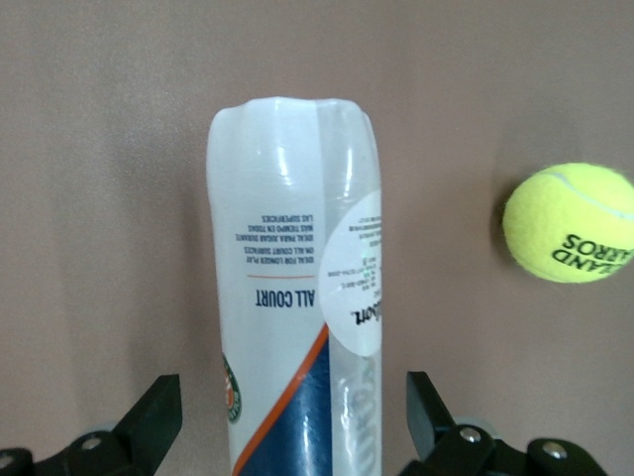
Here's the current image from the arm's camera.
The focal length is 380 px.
vertical offset of the can @ 296,248 from the tool axis in the end effector's frame in cm?

The up/down offset of the can @ 296,248 from the tool axis, in the end effector's frame, is 5.9 centimeters up.

Sideways distance, fingertips to the can @ 296,248 in cm?

The lateral offset of the can @ 296,248 from the gripper fingertips is 0.2 centimeters right.

